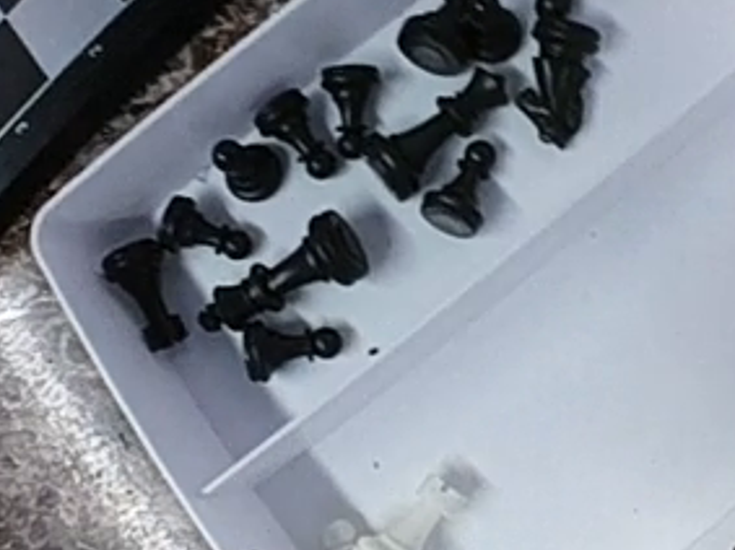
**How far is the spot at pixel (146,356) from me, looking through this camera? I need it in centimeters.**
22.8

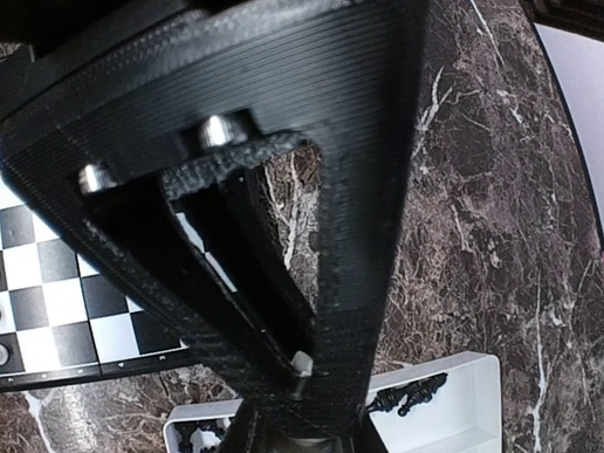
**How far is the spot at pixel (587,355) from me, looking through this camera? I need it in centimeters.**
35.8

